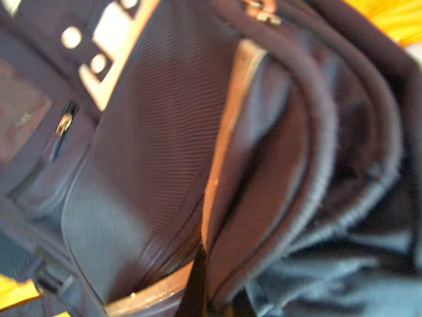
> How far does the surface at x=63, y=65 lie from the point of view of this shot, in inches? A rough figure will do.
6 in
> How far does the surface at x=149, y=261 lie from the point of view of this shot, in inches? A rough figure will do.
5 in
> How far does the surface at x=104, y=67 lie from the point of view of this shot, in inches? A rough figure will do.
6 in
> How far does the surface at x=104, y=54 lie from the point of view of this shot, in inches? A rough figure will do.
6 in
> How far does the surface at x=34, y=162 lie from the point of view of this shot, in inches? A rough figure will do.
7 in
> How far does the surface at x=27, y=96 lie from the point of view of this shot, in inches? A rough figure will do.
6 in
